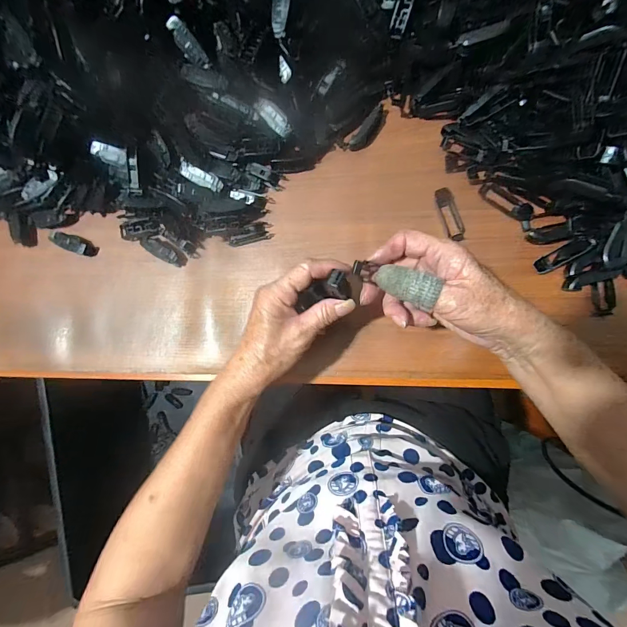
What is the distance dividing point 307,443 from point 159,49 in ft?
1.533

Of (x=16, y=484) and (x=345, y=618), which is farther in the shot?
(x=16, y=484)

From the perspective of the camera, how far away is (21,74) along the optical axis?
329 millimetres

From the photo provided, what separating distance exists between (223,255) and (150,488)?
24.3 cm

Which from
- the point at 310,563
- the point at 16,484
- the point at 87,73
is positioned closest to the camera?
the point at 310,563

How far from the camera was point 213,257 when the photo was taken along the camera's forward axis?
0.394 meters

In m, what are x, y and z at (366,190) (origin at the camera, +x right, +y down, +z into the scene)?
(0.061, -0.141, 0.387)

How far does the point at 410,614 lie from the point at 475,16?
0.465 meters

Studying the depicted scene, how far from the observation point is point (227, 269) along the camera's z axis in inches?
15.30

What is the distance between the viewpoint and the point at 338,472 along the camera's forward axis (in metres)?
0.350

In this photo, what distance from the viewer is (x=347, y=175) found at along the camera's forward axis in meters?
0.389

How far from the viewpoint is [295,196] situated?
0.391 m

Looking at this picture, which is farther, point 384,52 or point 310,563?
point 384,52

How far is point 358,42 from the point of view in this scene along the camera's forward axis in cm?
33.4

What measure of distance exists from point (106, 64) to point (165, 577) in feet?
1.542

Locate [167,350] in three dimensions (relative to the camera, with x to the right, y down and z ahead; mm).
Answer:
(-170, 44, 392)

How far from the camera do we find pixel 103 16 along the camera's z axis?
312 mm

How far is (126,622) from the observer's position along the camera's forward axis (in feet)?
0.868

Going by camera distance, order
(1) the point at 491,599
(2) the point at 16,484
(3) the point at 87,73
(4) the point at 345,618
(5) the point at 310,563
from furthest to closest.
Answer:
(2) the point at 16,484, (3) the point at 87,73, (5) the point at 310,563, (1) the point at 491,599, (4) the point at 345,618

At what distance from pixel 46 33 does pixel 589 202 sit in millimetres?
532

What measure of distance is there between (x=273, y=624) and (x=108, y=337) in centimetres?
33.4

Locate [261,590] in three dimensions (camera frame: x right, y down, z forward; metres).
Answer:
(-0.038, 0.204, 0.247)
